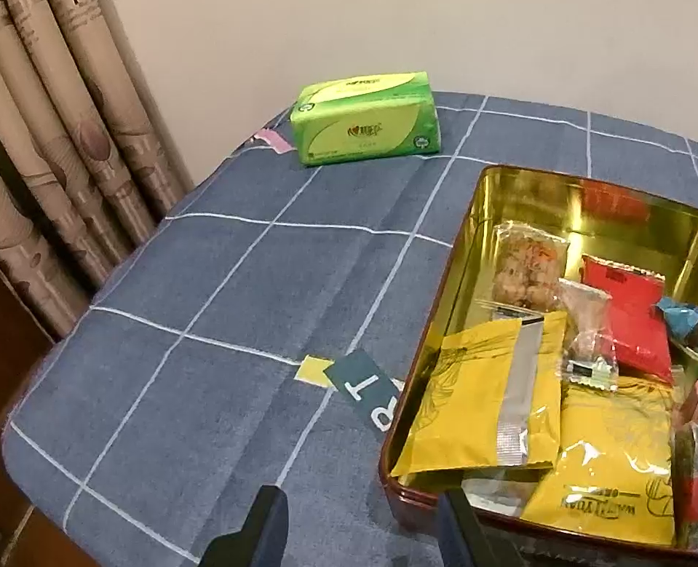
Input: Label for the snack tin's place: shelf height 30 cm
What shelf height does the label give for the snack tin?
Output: The label gives a shelf height of 30 cm.
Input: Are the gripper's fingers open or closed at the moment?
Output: The gripper is open.
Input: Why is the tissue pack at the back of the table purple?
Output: It's green, not purple
Input: Is point (112, 46) located more distant from the camera compared to point (371, 391)?
Output: Yes.
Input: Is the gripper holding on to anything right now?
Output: No, nothing
Input: Can you see whether the curtain near (27, 94) or point (632, 73) is farther from the camera? Use a full sentence.
Output: Of the pair the curtain near (27, 94) and point (632, 73), the one farther out is the curtain near (27, 94).
